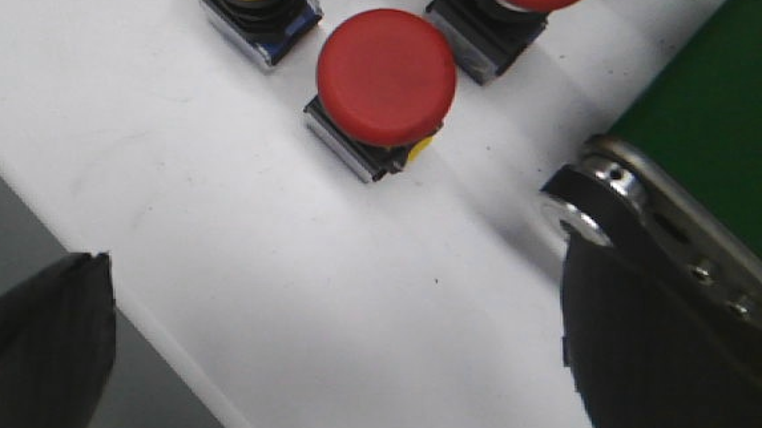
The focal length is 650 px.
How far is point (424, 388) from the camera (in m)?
0.229
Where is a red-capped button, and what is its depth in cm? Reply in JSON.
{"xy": [384, 77], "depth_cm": 17.5}
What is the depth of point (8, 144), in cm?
23.9
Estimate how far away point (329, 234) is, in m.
0.238
